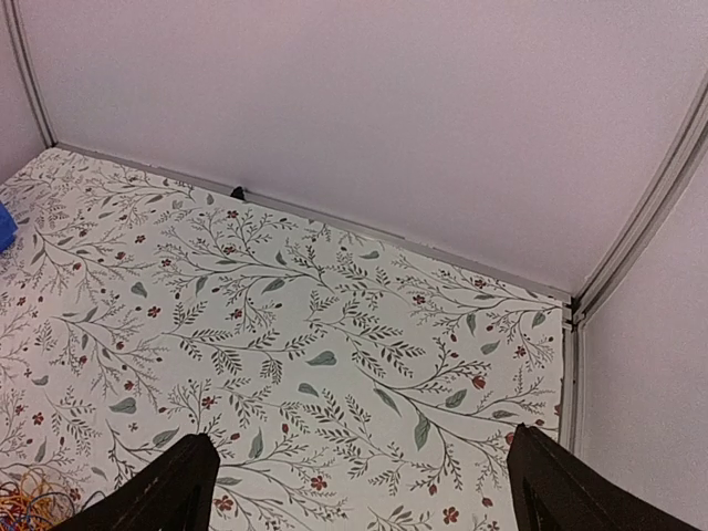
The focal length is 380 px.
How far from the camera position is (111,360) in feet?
1.190

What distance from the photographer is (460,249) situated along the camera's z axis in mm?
530

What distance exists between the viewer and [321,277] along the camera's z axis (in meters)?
0.474

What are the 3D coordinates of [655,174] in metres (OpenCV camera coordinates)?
(0.352, -0.104, 0.338)

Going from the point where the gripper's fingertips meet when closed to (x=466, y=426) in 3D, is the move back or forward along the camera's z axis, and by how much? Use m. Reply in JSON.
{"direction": "forward", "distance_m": 0.259}

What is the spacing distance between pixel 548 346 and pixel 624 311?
0.362ft

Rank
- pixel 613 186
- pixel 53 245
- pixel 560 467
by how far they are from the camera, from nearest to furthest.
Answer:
pixel 560 467
pixel 613 186
pixel 53 245

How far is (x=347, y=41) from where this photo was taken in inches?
14.90

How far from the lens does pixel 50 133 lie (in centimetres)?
69.1

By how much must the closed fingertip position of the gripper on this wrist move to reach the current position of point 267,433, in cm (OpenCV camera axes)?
(-8.7, 11.3, 24.2)

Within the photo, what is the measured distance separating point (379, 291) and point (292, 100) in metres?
0.272

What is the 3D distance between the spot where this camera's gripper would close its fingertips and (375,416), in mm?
282

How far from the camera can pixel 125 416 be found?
322mm

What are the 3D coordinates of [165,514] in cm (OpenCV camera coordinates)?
(-4.6, 6.0, 6.9)

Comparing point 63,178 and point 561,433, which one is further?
point 63,178

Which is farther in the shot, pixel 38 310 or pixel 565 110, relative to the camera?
pixel 38 310

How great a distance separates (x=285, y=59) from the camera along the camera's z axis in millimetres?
418

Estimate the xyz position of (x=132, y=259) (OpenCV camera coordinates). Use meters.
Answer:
(-0.313, -0.005, 0.467)

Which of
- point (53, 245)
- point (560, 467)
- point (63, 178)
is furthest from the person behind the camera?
point (63, 178)

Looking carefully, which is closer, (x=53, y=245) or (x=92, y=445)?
(x=92, y=445)

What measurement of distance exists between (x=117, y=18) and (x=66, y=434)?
1.955ft

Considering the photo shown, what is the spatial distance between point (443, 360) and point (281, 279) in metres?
0.218

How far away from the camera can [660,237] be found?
340 millimetres

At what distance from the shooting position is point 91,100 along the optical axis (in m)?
0.576

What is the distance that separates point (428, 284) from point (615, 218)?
264mm

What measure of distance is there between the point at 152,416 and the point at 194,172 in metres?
0.438

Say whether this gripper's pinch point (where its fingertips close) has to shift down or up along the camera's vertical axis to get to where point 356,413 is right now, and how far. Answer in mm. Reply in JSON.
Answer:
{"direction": "down", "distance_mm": 98}
